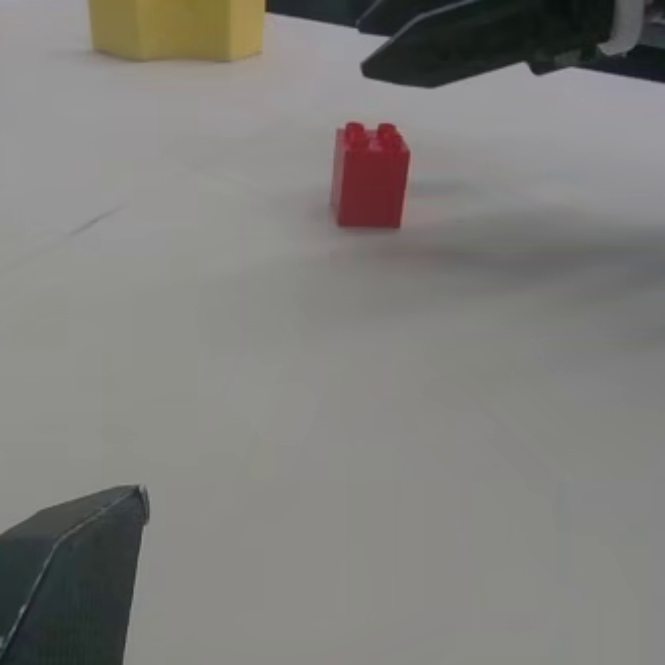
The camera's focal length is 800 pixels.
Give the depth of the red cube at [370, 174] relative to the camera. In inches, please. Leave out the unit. 14.1
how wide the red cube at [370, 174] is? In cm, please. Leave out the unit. 3.3
